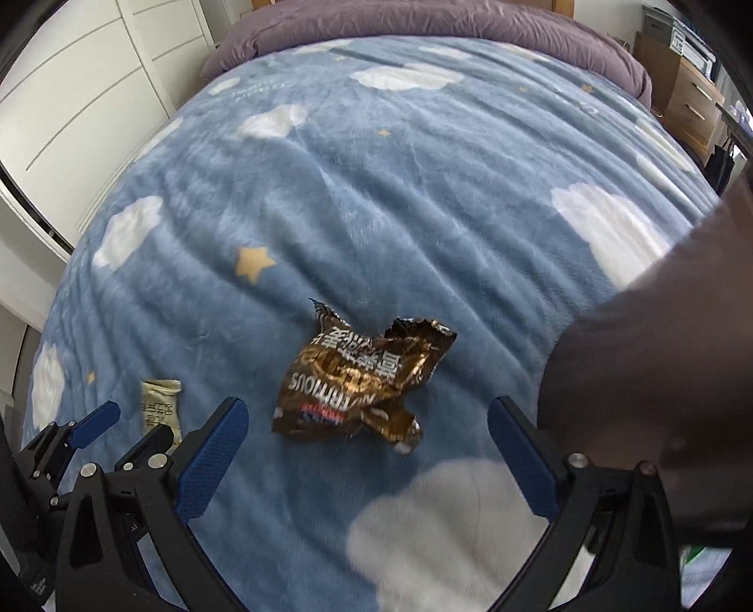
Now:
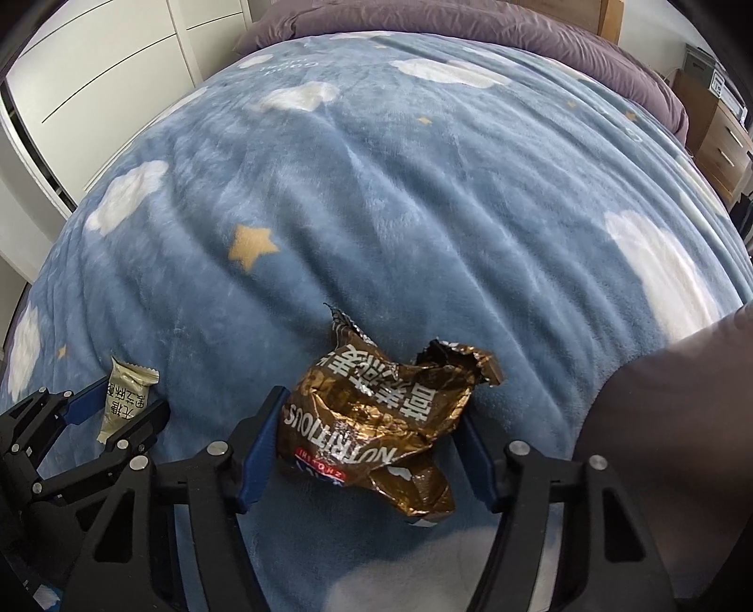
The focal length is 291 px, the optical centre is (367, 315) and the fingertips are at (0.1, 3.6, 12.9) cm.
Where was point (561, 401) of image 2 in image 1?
[517, 352]
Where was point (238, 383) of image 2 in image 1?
[258, 368]
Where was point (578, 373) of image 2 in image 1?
[530, 328]
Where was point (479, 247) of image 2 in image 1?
[435, 239]
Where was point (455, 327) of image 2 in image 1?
[419, 303]
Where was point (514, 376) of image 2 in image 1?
[471, 334]
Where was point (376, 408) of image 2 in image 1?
[357, 370]
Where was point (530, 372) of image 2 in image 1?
[485, 331]
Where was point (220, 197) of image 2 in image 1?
[219, 225]
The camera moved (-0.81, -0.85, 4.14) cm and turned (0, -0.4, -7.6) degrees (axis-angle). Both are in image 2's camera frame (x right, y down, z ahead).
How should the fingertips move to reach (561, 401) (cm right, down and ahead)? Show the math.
Match in image 1: (517, 352)
Lens distortion: too large to triangulate
Depth by eye ≈ 11.6 cm
Right of the camera ≈ 9.6 cm
Down from the camera ≈ 4.3 cm
Offset = (right, down, depth) - fingertips = (9.6, 4.3, 11.6) - (0.1, 3.6, 12.9) = (9.5, 0.7, -1.3) cm
Is that point where the fingertips would close? no
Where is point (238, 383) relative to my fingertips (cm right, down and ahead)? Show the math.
Match in image 1: (258, 368)
Lens distortion: too large to triangulate
Depth by eye ≈ 12.7 cm
Right of the camera ≈ -6.2 cm
Down from the camera ≈ 3.3 cm
Offset = (right, down, depth) - fingertips = (-6.2, 3.3, 12.7) - (0.1, 3.6, 12.9) = (-6.3, -0.3, -0.2) cm
Is that point where the fingertips would close? no
